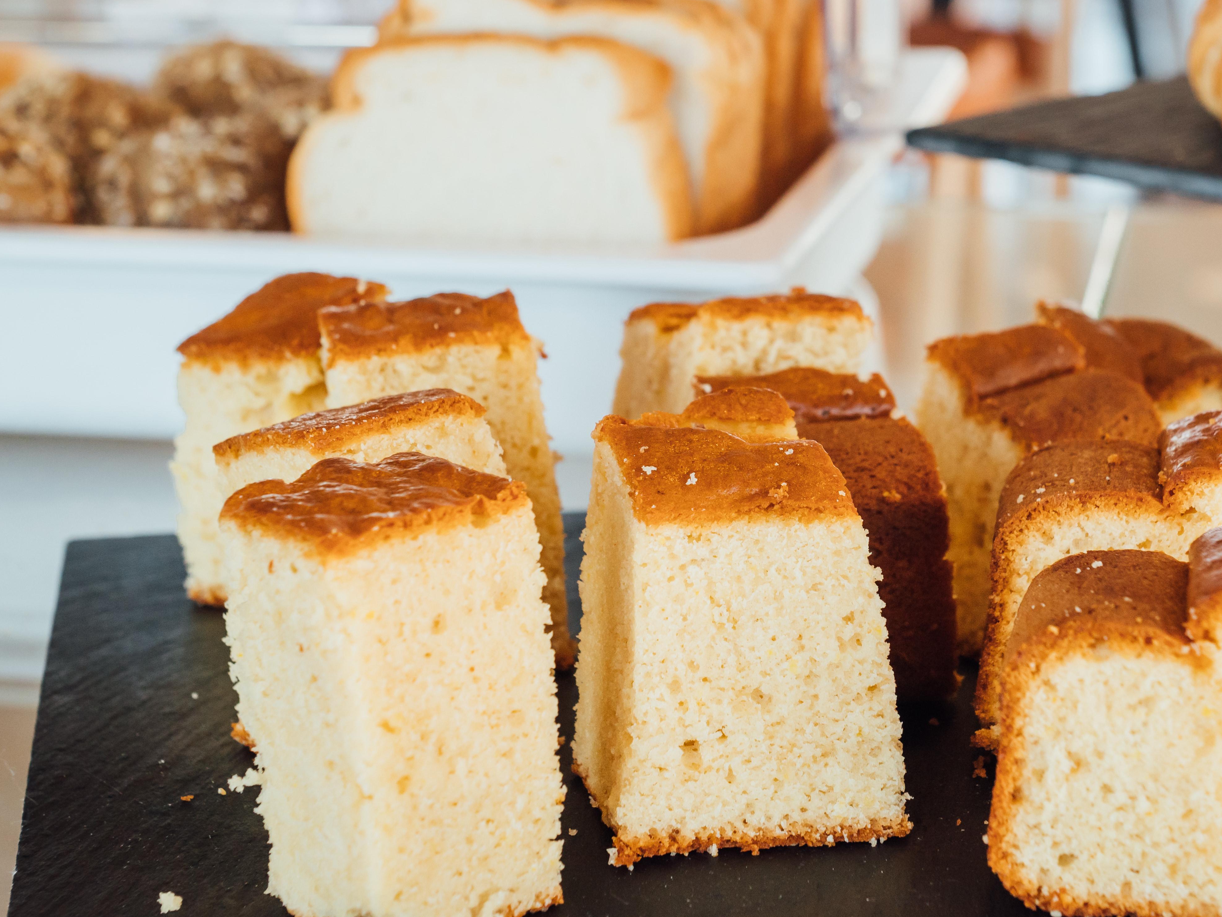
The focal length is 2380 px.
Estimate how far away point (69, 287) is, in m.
0.662
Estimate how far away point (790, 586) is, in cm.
49.8
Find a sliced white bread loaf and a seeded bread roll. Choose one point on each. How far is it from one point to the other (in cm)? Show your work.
Sliced white bread loaf: at (494, 144), depth ≈ 69.8 cm
Seeded bread roll: at (196, 176), depth ≈ 69.9 cm
Offset in the image plane ≈ 8.8 cm
Depth offset = 69.9 − 69.8 = 0.1 cm
Straight-line distance = √(offset in the image plane² + depth offset²) = √(8.8² + 0.1²) = 8.8 cm
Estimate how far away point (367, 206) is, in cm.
70.2
